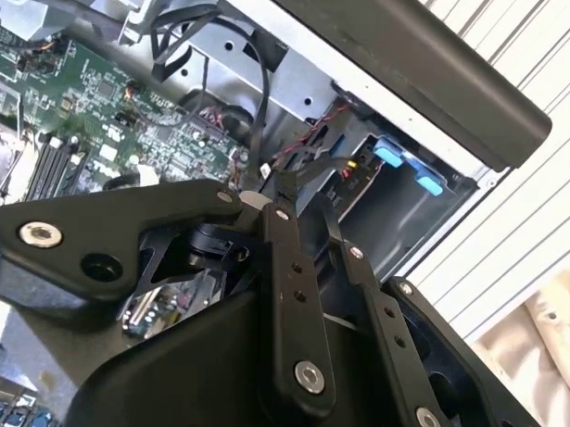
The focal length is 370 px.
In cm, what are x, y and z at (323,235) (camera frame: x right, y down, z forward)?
(1.4, 0.8, 13.6)

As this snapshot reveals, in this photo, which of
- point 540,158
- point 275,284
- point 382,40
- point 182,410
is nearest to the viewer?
point 182,410

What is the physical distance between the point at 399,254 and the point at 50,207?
0.210 metres

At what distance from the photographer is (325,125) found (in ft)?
0.882

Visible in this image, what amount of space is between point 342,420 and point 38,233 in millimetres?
65

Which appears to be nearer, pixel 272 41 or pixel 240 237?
pixel 240 237

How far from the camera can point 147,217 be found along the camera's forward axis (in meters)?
0.086

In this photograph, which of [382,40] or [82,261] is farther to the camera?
[382,40]

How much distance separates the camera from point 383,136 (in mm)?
201

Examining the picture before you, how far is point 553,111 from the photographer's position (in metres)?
0.354

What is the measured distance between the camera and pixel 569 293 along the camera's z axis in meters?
0.683

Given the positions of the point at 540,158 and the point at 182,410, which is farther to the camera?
the point at 540,158

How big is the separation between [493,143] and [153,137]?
273mm

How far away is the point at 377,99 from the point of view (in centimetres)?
17.7

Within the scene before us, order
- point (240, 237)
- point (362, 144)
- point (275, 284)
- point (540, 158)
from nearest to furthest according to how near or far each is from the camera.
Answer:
point (275, 284) → point (240, 237) → point (362, 144) → point (540, 158)

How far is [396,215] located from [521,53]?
0.681 ft

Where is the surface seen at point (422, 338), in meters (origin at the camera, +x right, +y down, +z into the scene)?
(0.039, 0.035, 0.103)

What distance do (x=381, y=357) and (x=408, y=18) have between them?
0.489 feet

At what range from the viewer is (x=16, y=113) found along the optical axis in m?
0.320

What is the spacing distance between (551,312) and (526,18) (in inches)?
22.68

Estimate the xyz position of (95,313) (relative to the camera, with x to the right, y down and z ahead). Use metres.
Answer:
(-0.033, 0.018, 0.064)

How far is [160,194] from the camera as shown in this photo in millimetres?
97

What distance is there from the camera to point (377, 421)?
0.227ft
